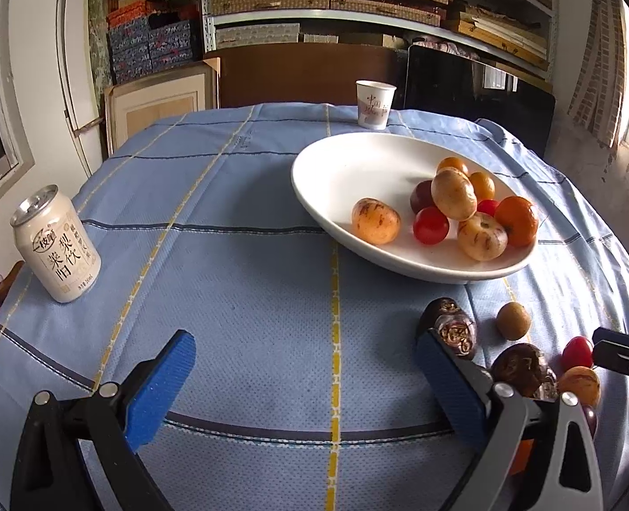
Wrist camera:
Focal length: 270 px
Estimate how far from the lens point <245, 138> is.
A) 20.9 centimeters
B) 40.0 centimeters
B)

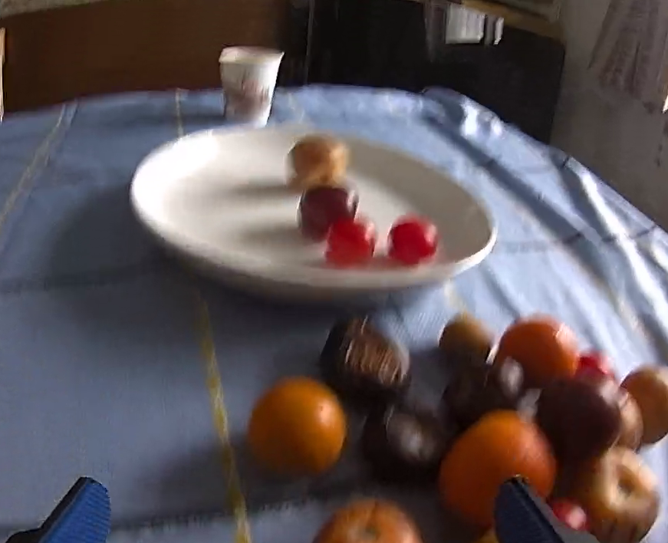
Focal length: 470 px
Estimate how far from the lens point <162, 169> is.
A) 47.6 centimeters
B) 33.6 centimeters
B)

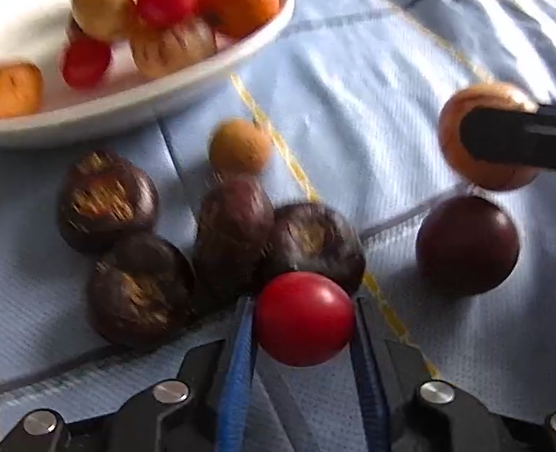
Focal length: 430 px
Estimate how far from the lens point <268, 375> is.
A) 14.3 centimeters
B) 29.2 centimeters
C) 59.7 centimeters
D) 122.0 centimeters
A)

